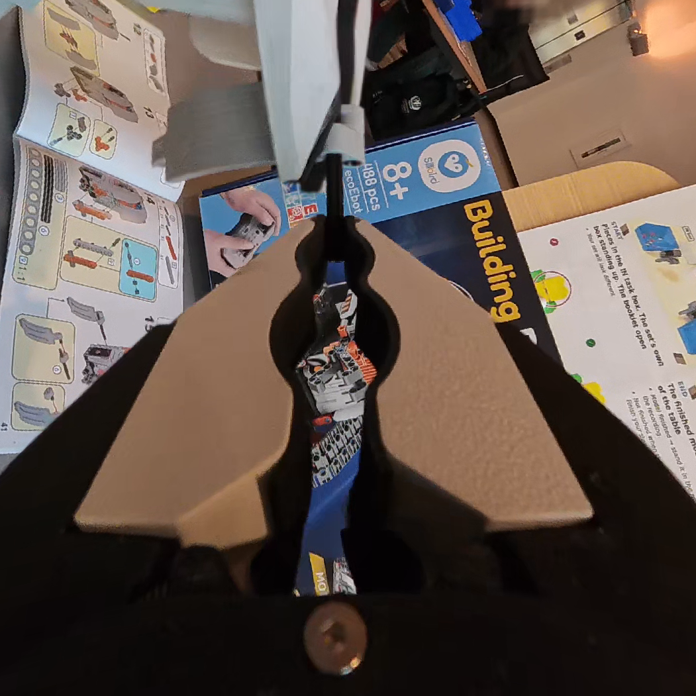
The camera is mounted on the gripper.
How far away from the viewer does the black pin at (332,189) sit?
It's roughly 13.6 centimetres from the lens.
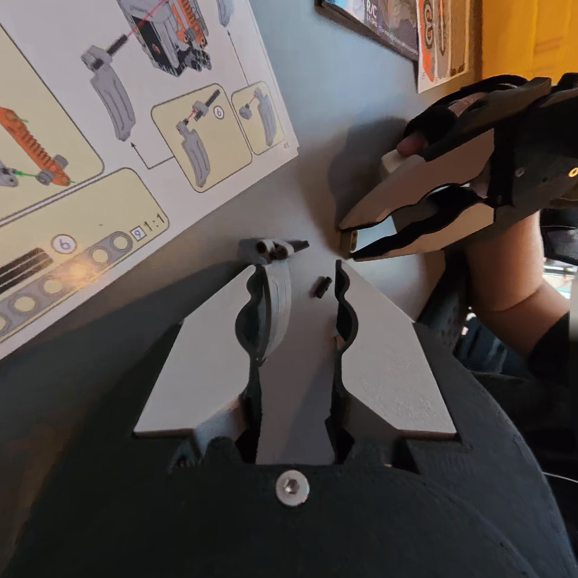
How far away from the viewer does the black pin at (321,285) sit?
It's roughly 19.4 centimetres from the lens.
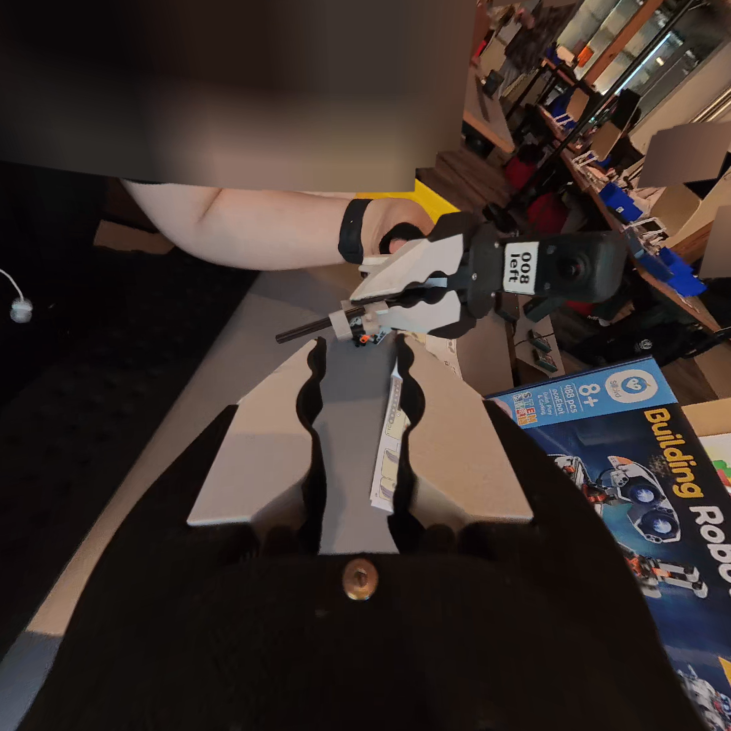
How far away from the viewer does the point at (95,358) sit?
It's roughly 27.9 centimetres from the lens.
